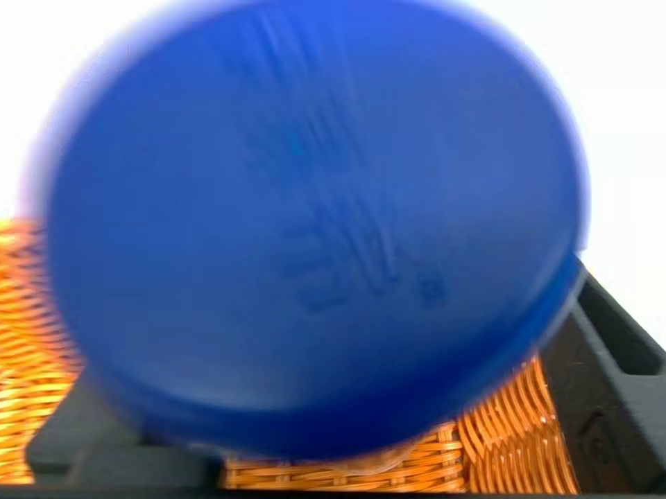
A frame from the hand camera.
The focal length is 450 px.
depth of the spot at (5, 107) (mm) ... 337
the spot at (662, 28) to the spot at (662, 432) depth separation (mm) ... 281
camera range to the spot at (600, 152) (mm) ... 290
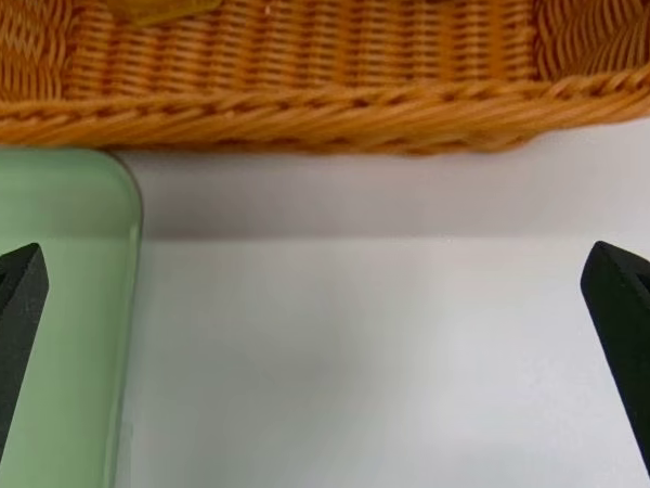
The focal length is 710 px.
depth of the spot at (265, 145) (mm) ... 328
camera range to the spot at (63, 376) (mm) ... 299
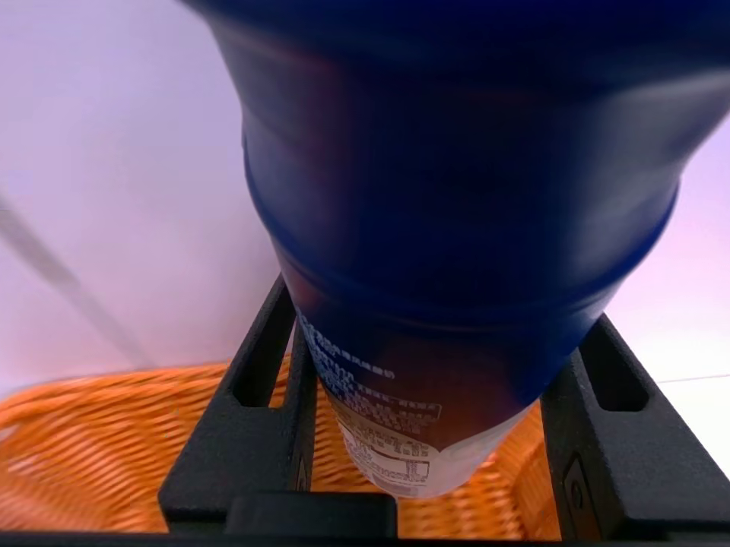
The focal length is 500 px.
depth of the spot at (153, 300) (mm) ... 208
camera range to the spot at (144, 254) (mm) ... 185
